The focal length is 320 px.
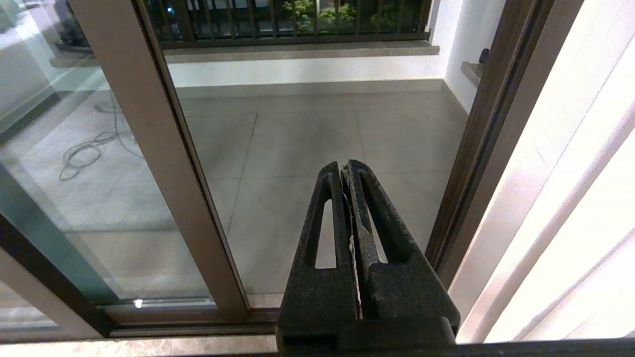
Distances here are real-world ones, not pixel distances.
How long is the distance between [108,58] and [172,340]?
0.85m

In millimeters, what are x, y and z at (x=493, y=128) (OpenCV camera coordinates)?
(300, -92, 546)

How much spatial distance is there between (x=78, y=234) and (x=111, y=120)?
39.2cm

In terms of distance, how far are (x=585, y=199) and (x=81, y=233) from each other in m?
0.98

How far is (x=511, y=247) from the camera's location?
0.60m

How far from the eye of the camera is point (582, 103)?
1.317 feet

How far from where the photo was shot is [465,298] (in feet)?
2.62

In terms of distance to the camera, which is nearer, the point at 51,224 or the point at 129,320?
the point at 51,224

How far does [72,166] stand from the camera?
23.29 inches

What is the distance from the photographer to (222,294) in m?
0.88

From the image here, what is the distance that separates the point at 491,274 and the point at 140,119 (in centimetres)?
72.7

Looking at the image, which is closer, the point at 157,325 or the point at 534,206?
the point at 534,206

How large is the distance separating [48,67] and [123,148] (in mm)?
154

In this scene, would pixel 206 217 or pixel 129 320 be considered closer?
pixel 206 217

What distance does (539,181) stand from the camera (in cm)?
49.8

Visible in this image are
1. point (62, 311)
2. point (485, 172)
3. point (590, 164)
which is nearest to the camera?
point (590, 164)

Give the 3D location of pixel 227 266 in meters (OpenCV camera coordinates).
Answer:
(-0.229, 0.213, 0.804)

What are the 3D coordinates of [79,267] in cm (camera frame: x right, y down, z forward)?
(-63.5, 22.7, 83.8)

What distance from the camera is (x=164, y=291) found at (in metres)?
0.96

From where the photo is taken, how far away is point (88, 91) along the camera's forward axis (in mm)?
480

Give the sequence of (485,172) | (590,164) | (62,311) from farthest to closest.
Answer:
(62,311) → (485,172) → (590,164)

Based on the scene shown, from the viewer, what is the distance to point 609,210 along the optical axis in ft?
1.36

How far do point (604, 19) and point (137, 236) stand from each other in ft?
2.96
